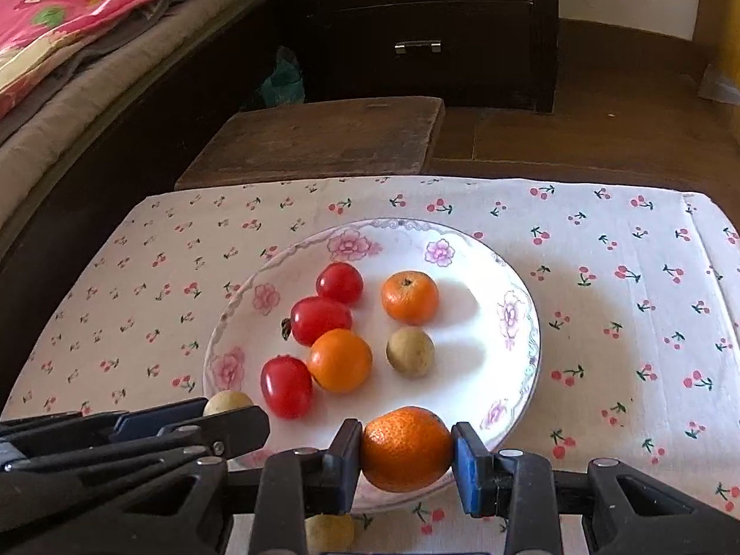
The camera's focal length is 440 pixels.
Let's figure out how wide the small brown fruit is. 0.026 meters
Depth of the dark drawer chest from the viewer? 0.671 meters
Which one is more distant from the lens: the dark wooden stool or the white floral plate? the dark wooden stool
